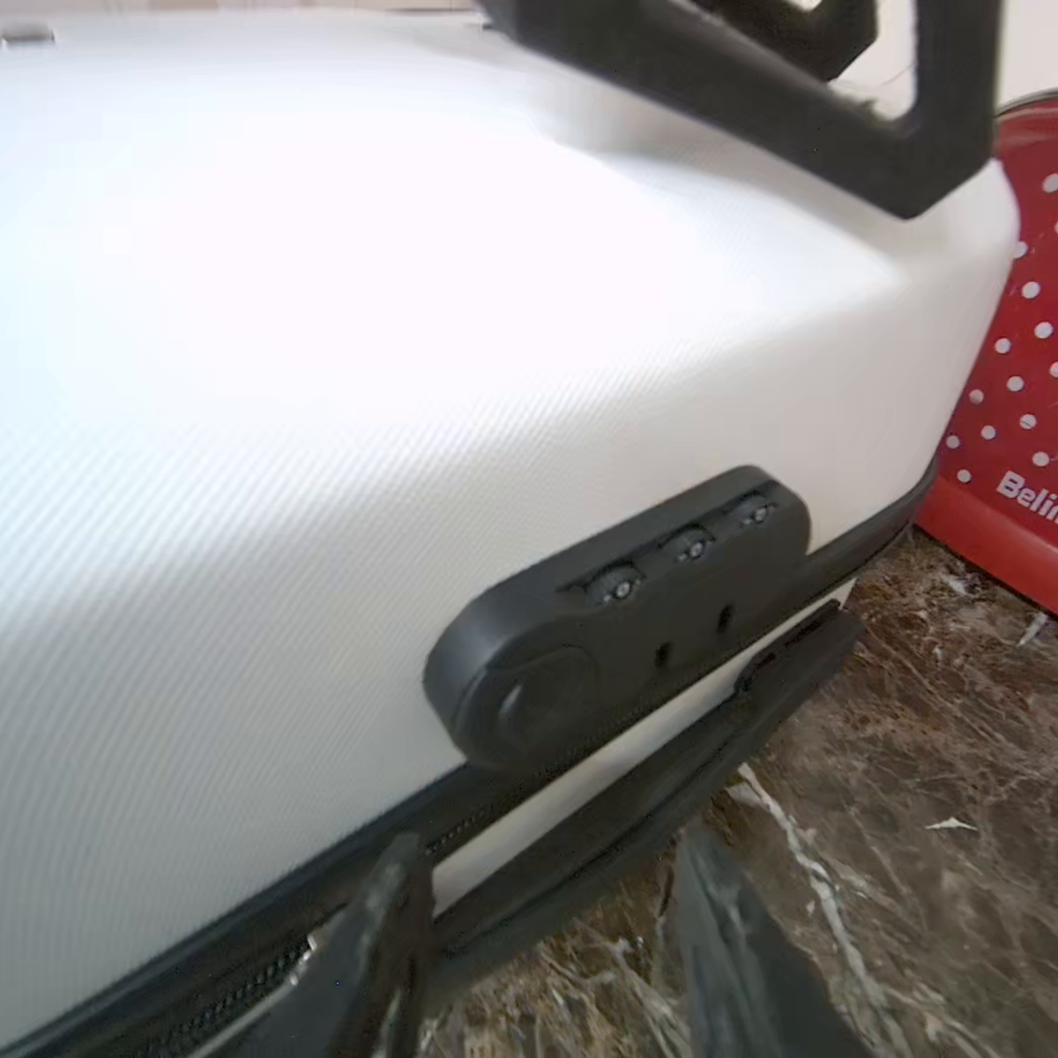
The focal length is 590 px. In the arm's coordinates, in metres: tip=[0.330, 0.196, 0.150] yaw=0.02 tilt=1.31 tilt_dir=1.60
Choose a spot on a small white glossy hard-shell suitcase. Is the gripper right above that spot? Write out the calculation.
Small white glossy hard-shell suitcase: at (316, 402)
Where the gripper would land: (569, 1052)
Offset right in the picture: about -0.029 m
Offset up in the picture: about 0.030 m
Picture right, in the arm's axes = (cos(yaw), sin(yaw)) = (cos(0.02), sin(0.02)) = (1.000, 0.020)
Picture up, in the arm's axes = (-sin(yaw), cos(yaw)) = (-0.020, 1.000)
Move = offset right * picture right + offset up * picture up = -0.029 * (1.000, 0.020) + 0.030 * (-0.020, 1.000) = (-0.030, 0.029) m
Target = tip + move = (0.330, 0.196) + (-0.030, 0.029) = (0.300, 0.225) m
Length of the move = sqrt((-0.030)^2 + 0.029^2) = 0.042 m
Lined up (within 0.02 m)? 0.042 >= 0.02, so no
